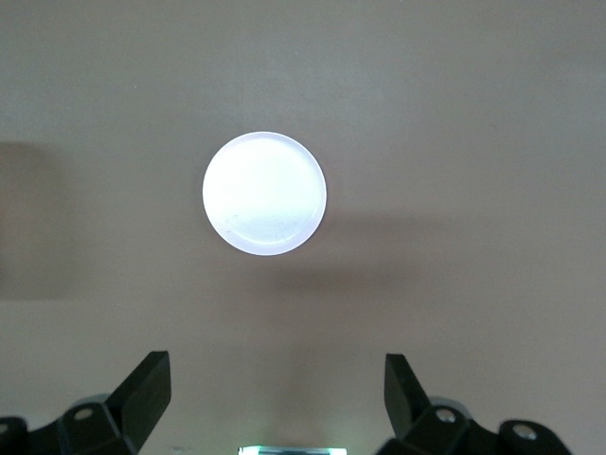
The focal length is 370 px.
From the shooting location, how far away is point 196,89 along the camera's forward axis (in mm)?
535

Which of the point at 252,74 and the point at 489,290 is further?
the point at 489,290

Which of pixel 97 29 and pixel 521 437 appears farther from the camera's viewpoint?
pixel 97 29

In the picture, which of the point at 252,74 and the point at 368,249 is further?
the point at 368,249

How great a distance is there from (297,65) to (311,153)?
0.125m

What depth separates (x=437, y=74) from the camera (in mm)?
521

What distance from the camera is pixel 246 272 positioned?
1.945 feet

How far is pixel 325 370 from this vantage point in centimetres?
62.5

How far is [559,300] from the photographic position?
1.924 feet

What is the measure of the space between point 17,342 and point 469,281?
2.537ft

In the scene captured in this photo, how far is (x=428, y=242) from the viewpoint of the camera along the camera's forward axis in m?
0.573

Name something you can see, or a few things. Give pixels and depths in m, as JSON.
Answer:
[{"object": "white plate", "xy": [264, 193], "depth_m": 0.562}]

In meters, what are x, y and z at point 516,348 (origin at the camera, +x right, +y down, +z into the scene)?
(0.353, 0.199, 0.606)

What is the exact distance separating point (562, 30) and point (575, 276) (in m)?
0.365

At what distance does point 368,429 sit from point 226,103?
598 millimetres

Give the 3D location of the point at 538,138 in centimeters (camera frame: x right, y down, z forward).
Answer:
(34.3, -13.3, 53.5)

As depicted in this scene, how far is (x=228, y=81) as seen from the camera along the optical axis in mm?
531

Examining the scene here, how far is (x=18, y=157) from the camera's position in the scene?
1.847 feet
